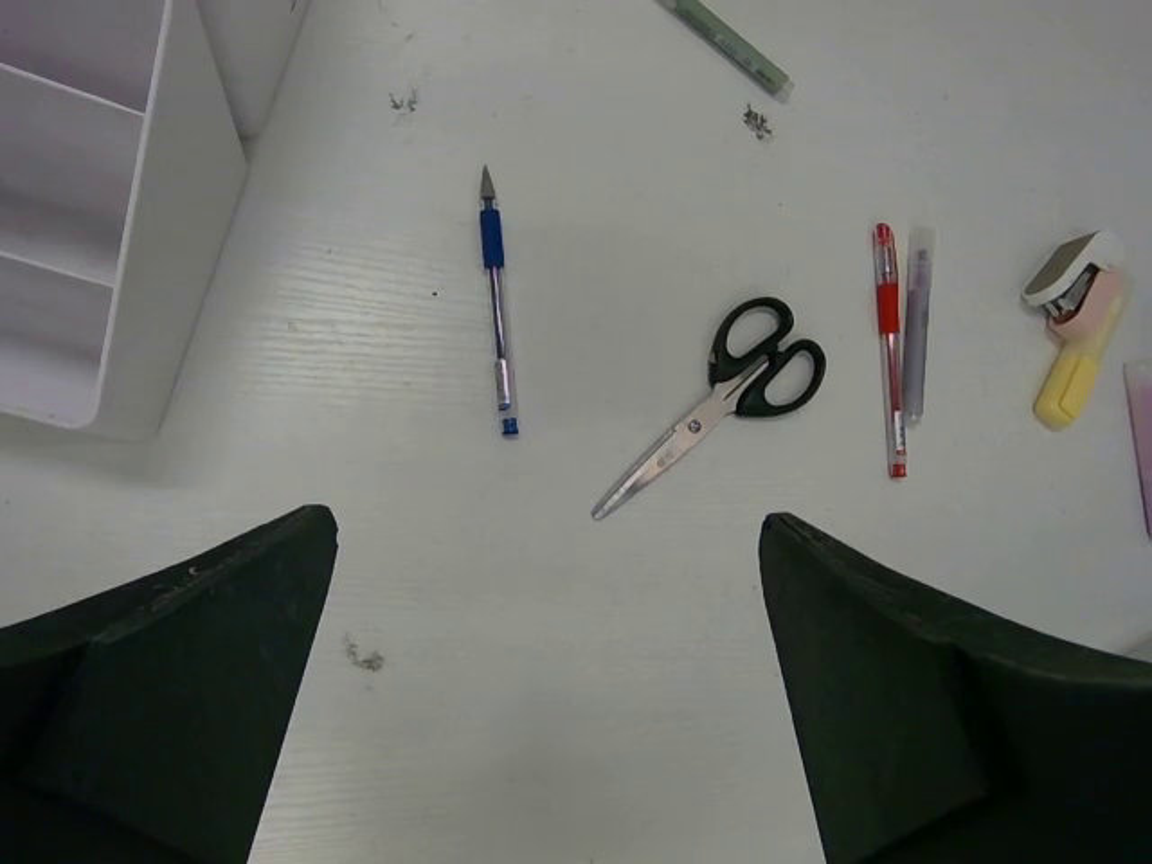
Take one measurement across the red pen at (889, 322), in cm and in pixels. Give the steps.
Real span ≈ 14.9 cm
Opposite edges: (883, 223), (899, 477)
Apparent span = √((899 − 883)² + (477 − 223)²) = 255 px
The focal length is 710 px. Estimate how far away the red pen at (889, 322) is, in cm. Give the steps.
Distance = focal length × real span / apparent span = 710 × 14.9 / 255 = 41.5 cm
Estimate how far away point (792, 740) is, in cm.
37.0
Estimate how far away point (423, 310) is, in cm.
34.4
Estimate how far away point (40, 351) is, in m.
0.294
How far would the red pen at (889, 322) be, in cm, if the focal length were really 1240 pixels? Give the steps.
Distance = focal length × real span / apparent span = 1240 × 14.9 / 255 = 72.5 cm
